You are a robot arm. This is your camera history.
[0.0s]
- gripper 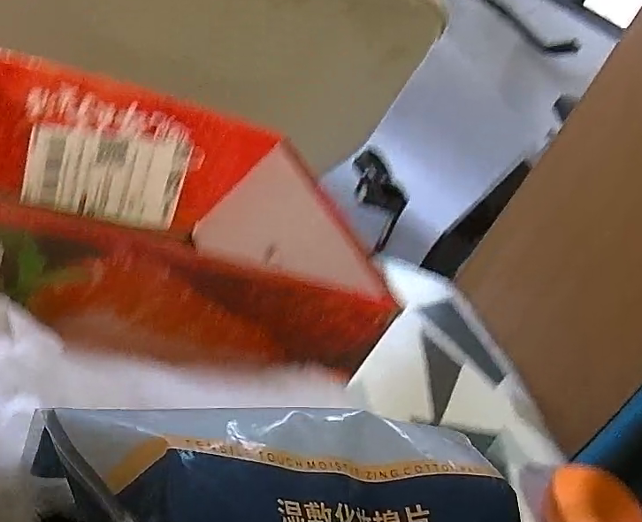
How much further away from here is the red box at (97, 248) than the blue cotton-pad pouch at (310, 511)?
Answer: The range offset of the red box at (97, 248) beyond the blue cotton-pad pouch at (310, 511) is 12.2 centimeters.
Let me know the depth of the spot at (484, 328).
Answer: The spot at (484, 328) lies at roughly 76.9 centimeters from the camera.
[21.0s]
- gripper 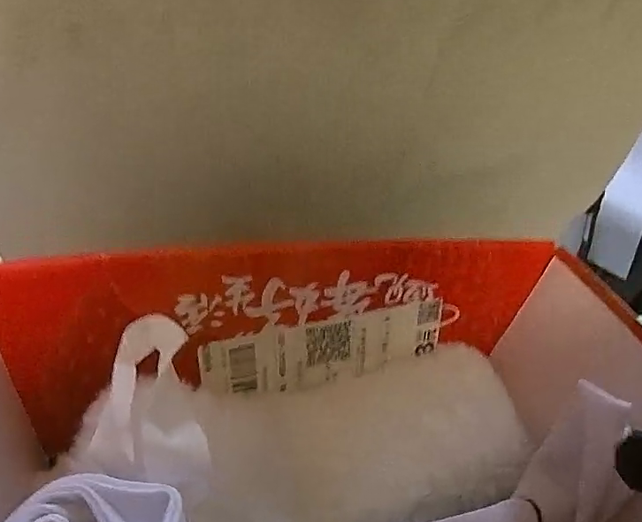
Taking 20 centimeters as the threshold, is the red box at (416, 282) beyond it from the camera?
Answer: yes
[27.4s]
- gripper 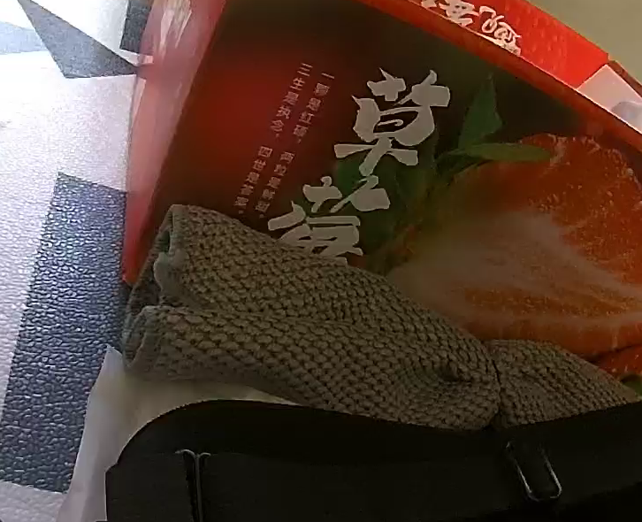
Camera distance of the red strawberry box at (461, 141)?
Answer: From the lens, the red strawberry box at (461, 141) is about 20.8 centimeters away.
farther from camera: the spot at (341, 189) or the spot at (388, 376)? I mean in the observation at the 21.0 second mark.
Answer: Between the spot at (341, 189) and the spot at (388, 376), the greater distance from the camera belongs to the spot at (341, 189).
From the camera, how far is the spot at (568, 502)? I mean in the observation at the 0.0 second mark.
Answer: Seen from the camera, the spot at (568, 502) lies at a depth of 49.3 centimeters.
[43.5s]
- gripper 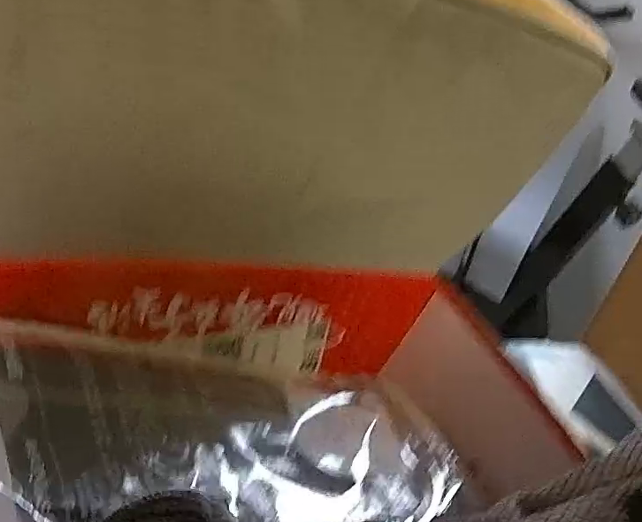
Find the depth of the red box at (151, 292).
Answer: The red box at (151, 292) appears at a camera distance of 31.4 centimeters.
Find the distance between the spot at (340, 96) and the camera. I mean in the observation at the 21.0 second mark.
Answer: The depth of the spot at (340, 96) is 32.1 centimeters.
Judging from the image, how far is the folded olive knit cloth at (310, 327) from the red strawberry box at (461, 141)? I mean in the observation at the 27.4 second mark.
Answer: The actual distance between the folded olive knit cloth at (310, 327) and the red strawberry box at (461, 141) is close to 7.7 centimeters.
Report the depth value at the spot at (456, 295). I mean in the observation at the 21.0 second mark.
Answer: The distance between the camera and the spot at (456, 295) comes out to 34.7 centimeters.
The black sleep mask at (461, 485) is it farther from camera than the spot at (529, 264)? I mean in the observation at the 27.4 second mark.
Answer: no
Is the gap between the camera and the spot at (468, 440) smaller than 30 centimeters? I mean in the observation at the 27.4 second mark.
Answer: yes
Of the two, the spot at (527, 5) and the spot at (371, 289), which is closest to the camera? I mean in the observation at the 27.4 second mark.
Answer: Between the spot at (527, 5) and the spot at (371, 289), the lens is nearest to the spot at (371, 289).
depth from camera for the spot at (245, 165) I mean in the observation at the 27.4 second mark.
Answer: Along the camera's viewing axis, the spot at (245, 165) is 20.3 centimeters out.
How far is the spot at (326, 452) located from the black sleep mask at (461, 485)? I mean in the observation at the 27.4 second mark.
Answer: The distance separating the spot at (326, 452) and the black sleep mask at (461, 485) is roughly 4.2 centimeters.
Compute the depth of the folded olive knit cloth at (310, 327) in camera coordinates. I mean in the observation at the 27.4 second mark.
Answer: The distance between the lens and the folded olive knit cloth at (310, 327) is 20.7 centimeters.
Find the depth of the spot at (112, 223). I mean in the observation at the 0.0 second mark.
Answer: The z-distance from the camera to the spot at (112, 223) is 49.5 centimeters.
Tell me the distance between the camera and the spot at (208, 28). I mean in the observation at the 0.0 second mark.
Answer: Seen from the camera, the spot at (208, 28) lies at a depth of 49.4 centimeters.
